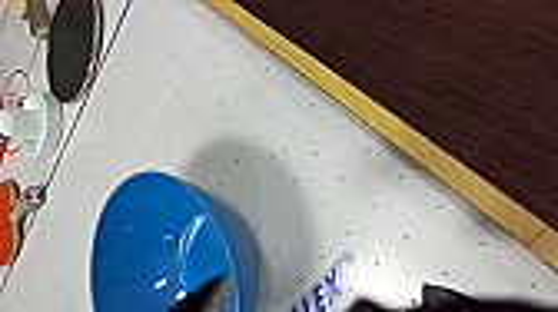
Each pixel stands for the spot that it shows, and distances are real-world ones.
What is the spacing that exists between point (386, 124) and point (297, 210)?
0.089 meters

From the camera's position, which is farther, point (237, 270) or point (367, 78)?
point (367, 78)

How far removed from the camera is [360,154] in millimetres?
194

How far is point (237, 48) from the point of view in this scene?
0.257 metres

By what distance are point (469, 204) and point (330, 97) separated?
4.13 inches

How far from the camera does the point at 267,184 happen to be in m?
0.234

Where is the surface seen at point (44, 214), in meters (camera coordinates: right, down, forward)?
(-0.360, 0.090, 0.462)

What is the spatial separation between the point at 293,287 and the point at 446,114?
2.592 ft

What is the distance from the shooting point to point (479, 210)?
5.76 inches

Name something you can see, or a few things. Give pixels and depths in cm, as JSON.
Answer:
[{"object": "blue bowl", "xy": [157, 250], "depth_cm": 27.0}, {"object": "black bowl", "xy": [71, 41], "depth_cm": 42.4}]

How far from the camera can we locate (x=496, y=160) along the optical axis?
2.513 feet

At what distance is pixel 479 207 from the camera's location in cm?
14.4

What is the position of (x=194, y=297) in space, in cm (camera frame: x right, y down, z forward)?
(-2.5, 4.2, 9.0)

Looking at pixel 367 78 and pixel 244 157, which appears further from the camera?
pixel 367 78

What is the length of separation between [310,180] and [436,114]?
30.31 inches

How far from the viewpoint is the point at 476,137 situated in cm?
79.1

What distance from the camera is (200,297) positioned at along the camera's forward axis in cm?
9.0

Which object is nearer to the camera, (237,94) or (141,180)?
(141,180)
